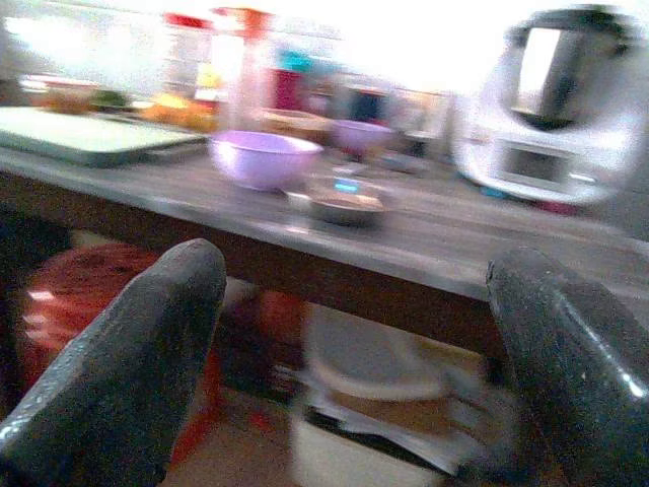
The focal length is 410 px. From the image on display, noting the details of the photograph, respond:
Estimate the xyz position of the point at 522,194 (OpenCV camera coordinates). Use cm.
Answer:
(32.1, -7.0, 65.9)

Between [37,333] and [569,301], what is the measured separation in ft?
2.54

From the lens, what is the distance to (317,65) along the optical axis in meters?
0.97

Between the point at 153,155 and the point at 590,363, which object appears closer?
the point at 590,363

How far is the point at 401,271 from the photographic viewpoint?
37.6 cm

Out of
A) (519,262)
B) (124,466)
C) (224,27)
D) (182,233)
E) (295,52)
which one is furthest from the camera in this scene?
(295,52)

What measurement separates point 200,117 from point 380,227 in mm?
498

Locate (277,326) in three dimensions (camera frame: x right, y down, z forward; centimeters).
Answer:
(-11.6, 21.7, 100.3)

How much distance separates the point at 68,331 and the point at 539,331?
72.4cm

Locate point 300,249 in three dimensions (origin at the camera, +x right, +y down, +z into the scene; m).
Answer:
(-0.023, 0.011, 0.398)

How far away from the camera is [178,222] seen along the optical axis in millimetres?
432

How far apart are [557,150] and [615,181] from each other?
95mm

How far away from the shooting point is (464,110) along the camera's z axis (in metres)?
0.73

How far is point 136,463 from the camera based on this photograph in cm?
6.2

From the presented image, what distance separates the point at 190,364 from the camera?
77 mm

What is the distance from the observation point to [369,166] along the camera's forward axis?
751 millimetres

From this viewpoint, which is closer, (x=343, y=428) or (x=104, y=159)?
(x=104, y=159)

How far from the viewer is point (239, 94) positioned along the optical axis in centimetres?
71.3

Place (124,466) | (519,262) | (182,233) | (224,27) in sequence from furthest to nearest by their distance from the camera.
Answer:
1. (224,27)
2. (182,233)
3. (519,262)
4. (124,466)

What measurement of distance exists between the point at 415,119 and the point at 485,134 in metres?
0.22

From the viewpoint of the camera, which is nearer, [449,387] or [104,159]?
[104,159]

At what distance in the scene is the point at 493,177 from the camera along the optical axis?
679mm

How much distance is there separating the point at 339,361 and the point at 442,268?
0.52 metres
